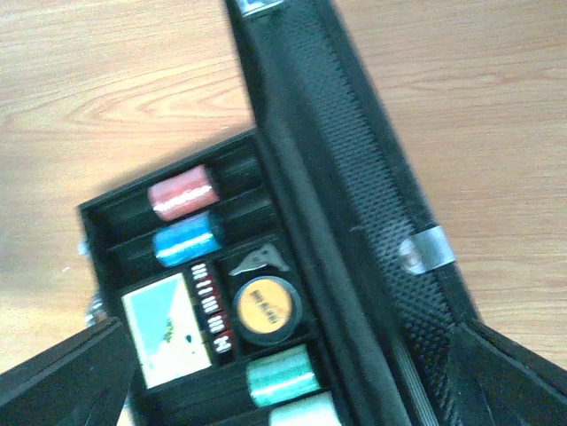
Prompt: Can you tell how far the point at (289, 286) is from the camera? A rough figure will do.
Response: 32 cm

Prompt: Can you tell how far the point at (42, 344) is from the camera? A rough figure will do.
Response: 38 cm

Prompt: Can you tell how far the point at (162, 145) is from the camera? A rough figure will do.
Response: 38 cm

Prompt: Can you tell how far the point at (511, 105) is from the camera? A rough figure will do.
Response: 32 cm

